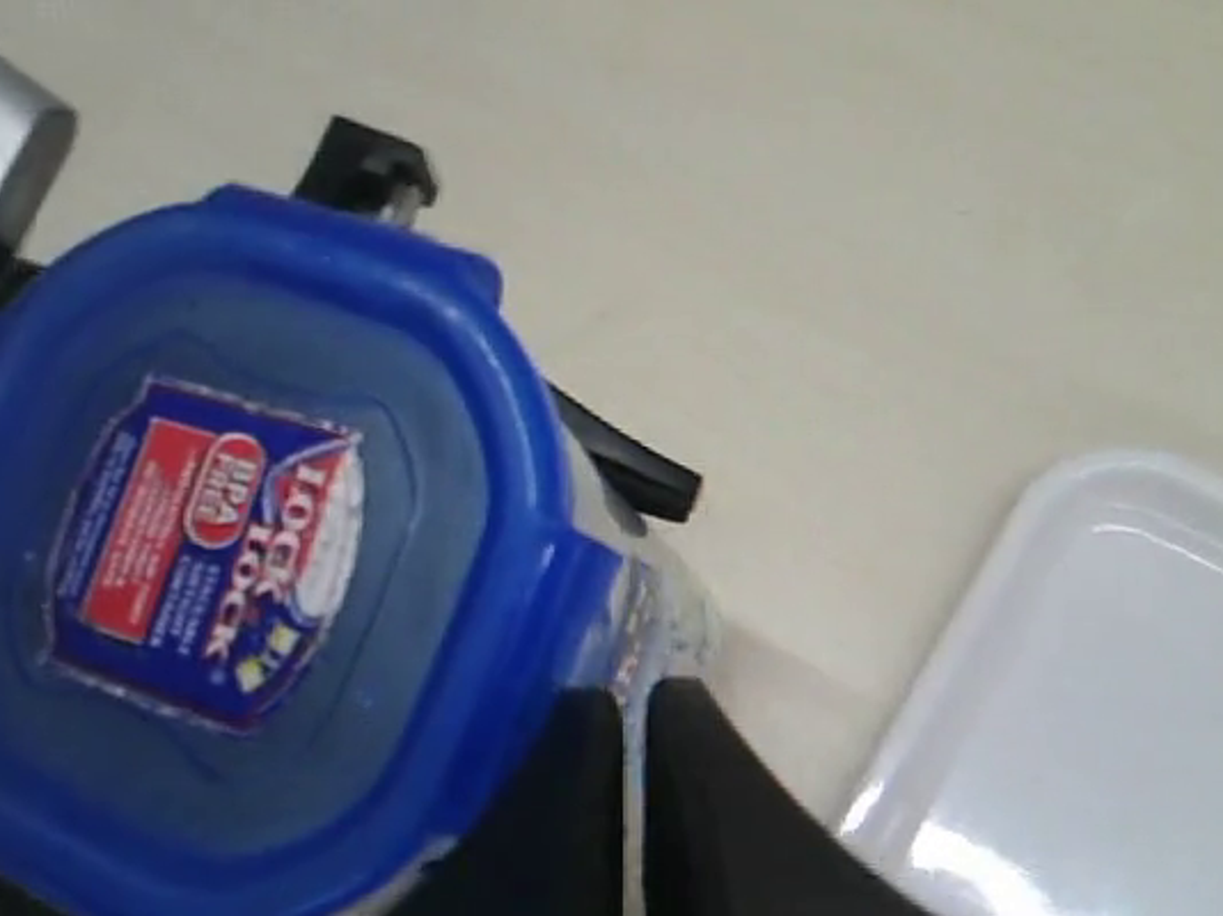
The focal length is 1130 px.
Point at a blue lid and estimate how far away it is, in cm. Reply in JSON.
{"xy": [243, 582], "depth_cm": 11.8}
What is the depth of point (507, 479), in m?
0.114
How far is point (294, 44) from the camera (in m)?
0.413
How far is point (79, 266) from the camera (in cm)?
13.1
